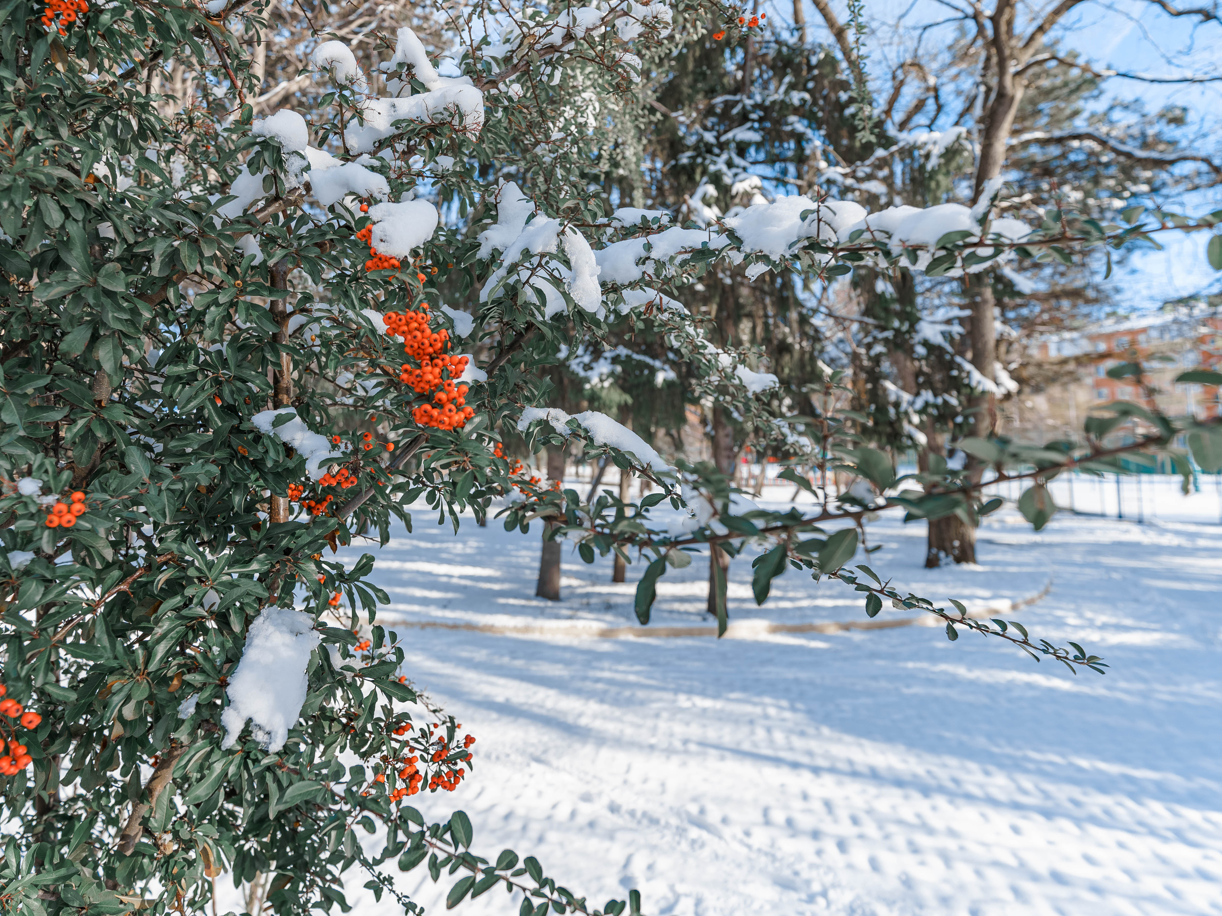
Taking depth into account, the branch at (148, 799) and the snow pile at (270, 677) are 6.8 inches apart.
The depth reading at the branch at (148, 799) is 26.3 inches.
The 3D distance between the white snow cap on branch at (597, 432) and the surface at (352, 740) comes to 13.0 inches.
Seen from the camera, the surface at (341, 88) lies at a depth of 32.8 inches.
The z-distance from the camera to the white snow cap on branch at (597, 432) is 27.1 inches.
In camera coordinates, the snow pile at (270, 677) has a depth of 23.9 inches.
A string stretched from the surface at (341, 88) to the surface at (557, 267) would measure 13.6 inches.
